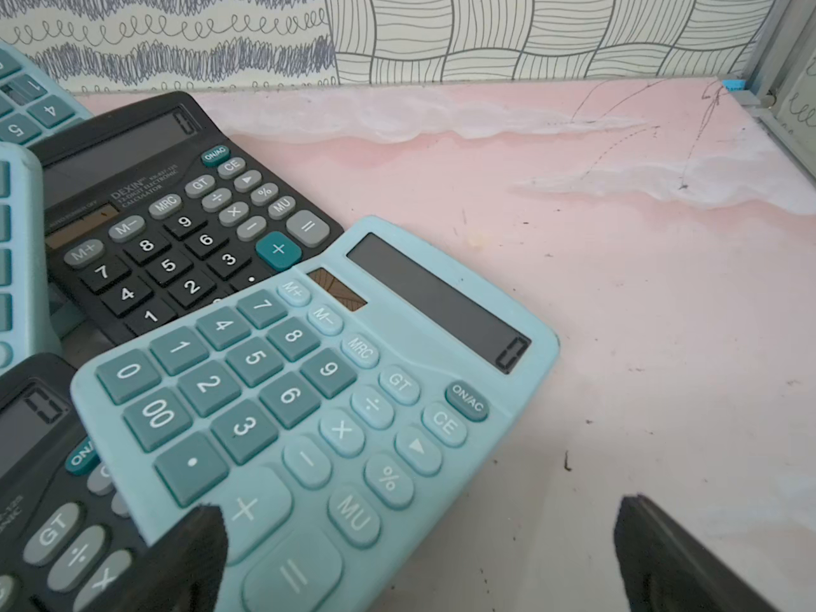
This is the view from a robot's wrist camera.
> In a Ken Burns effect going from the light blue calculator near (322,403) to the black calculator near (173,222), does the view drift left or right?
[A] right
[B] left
B
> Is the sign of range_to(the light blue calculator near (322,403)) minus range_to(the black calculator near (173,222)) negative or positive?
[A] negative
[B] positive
A
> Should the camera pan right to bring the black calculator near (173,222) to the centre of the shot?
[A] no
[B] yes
A
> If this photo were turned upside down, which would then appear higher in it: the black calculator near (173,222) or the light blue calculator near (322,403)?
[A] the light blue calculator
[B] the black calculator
A
